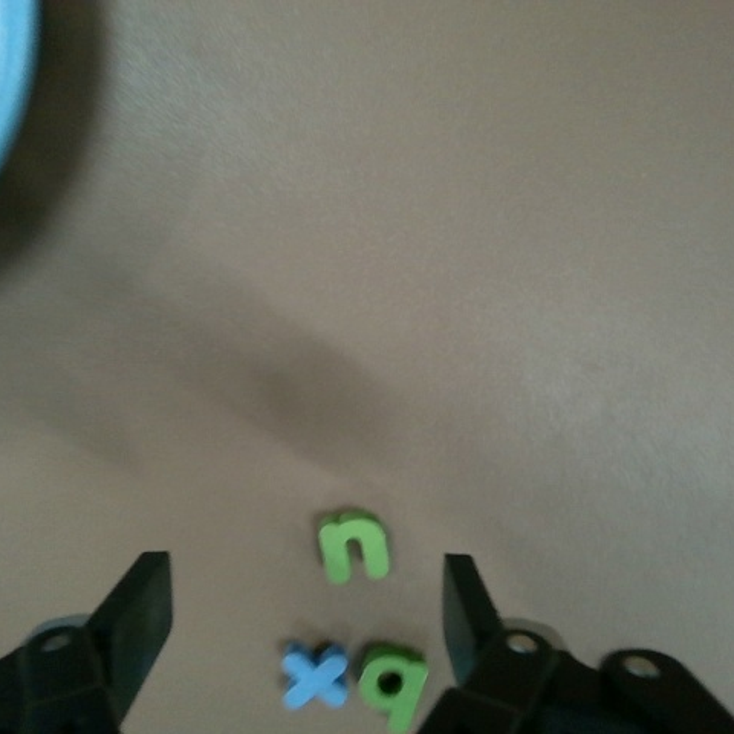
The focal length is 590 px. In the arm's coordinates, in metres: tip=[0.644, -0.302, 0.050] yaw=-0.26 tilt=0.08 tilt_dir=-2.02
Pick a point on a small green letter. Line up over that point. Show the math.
Small green letter: pixel (360, 526)
Where the gripper would land: (317, 515)
Gap right in the image: about 0.016 m
Gap up in the image: about -0.002 m
Image right, in the arm's axes = (cos(yaw), sin(yaw)) = (cos(-0.26), sin(-0.26)) = (0.966, -0.257)
Image up, in the arm's axes = (-sin(yaw), cos(yaw)) = (0.257, 0.966)
Move = gap right * image right + gap up * image up = 0.016 * (0.966, -0.257) + (-0.002) * (0.257, 0.966) = (0.015, -0.006) m
Target = tip + move = (0.644, -0.302) + (0.015, -0.006) = (0.659, -0.308) m
Distance to move = sqrt(0.015^2 + (-0.006)^2) = 0.016 m
Lined up to begin with (within 0.02 m)? 0.016 < 0.02, so yes
